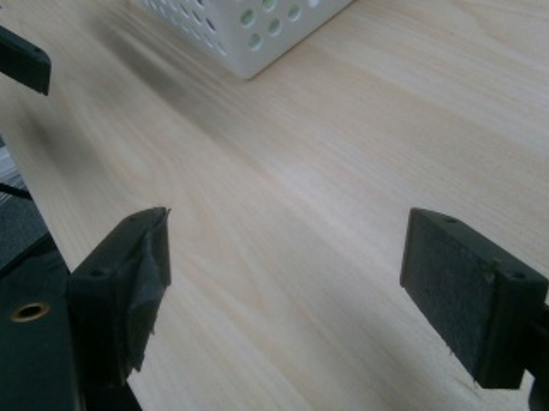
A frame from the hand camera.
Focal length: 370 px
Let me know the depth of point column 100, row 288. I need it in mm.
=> ~63 millimeters
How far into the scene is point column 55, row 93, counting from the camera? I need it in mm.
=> ~276 millimeters
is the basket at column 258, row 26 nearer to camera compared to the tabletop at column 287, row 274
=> no
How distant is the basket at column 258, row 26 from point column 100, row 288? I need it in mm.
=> ~181 millimeters
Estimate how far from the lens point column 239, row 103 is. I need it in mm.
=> ~221 millimeters
